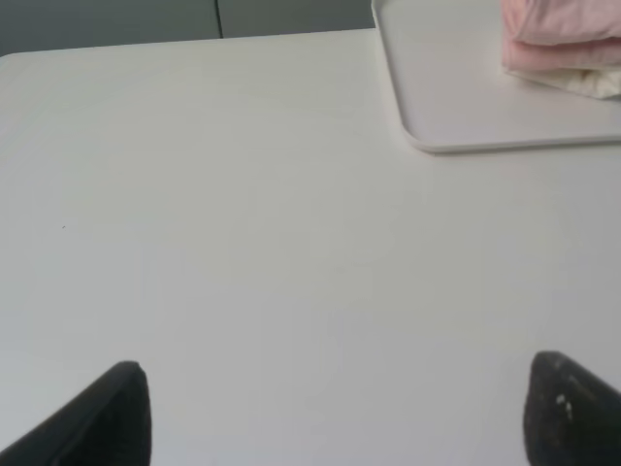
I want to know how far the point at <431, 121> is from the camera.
Roughly 58 cm.
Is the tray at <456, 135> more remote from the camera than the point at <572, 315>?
yes
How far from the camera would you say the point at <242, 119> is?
Approximately 59 cm.
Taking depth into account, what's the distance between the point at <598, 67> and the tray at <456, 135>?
Roughly 15 cm.
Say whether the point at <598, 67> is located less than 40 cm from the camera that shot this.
no
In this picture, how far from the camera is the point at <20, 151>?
Roughly 55 cm.
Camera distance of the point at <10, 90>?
It's about 61 cm away.
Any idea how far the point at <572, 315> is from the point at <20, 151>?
About 50 cm apart.
